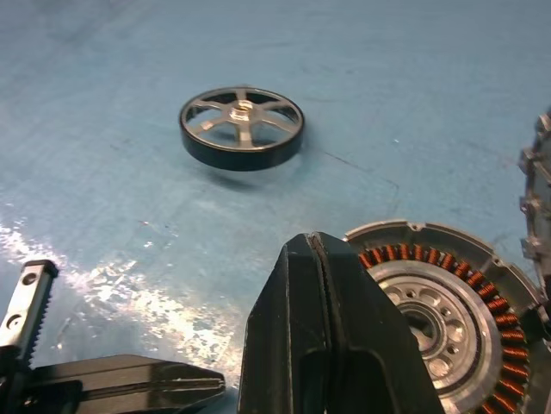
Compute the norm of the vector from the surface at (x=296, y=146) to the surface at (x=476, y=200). 4.3 inches
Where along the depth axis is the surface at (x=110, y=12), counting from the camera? 16.9 inches
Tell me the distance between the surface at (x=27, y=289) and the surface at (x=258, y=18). 13.1 inches
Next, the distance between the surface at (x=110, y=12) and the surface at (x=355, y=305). 19.9 inches
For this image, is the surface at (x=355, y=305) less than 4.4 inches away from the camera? Yes
